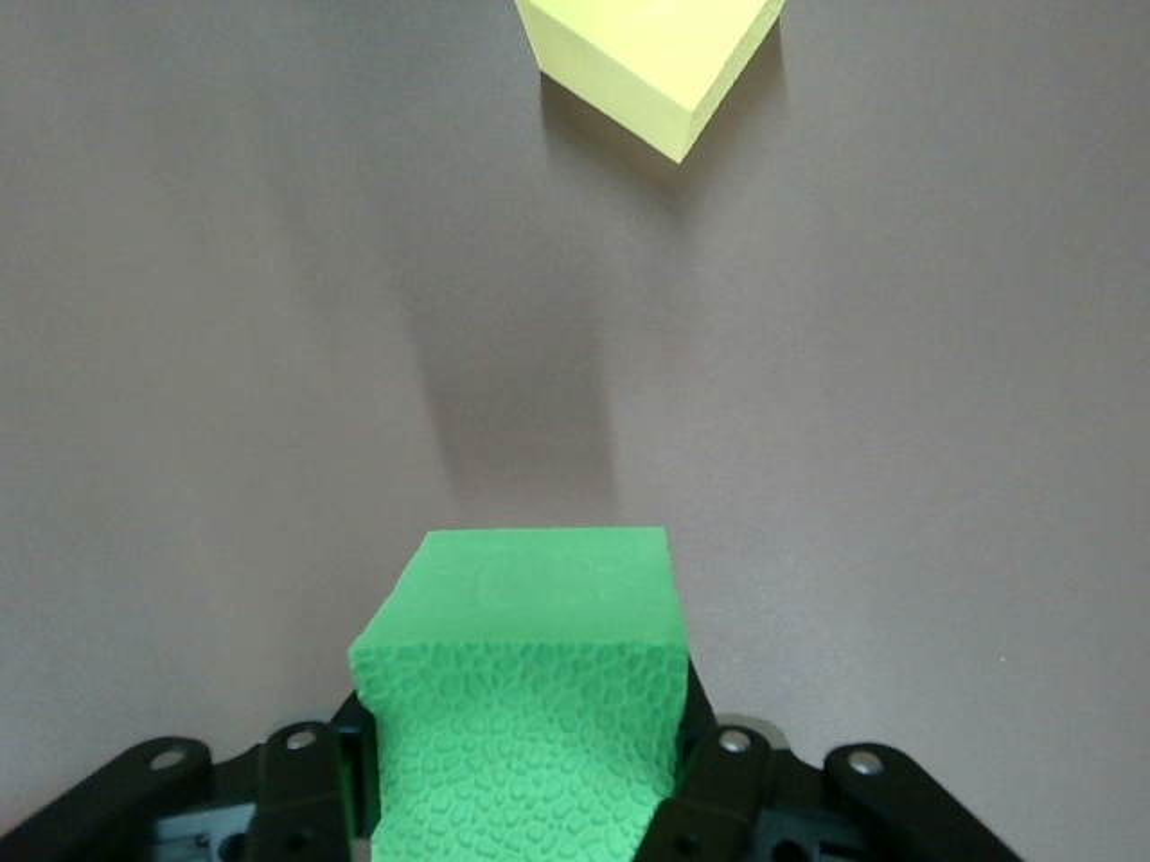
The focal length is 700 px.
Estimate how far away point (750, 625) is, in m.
0.275
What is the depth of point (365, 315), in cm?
27.1
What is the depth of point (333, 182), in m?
0.265
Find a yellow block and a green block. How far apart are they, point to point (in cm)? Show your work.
Yellow block: pixel (656, 63), depth ~ 19.2 cm
Green block: pixel (521, 663), depth ~ 11.8 cm
Difference across the image ~ 14.6 cm
Depth difference = 19.2 - 11.8 = 7.4 cm
Total distance = sqrt(difference across the image**2 + depth difference**2) = sqrt(14.6**2 + 7.4**2) = 16.4 cm
